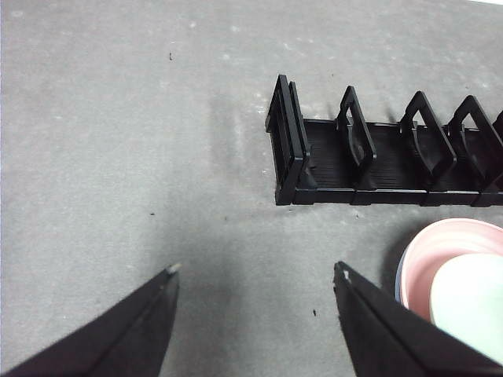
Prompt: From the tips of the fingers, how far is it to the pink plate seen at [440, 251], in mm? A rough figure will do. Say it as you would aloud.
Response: Three hundred seven millimetres

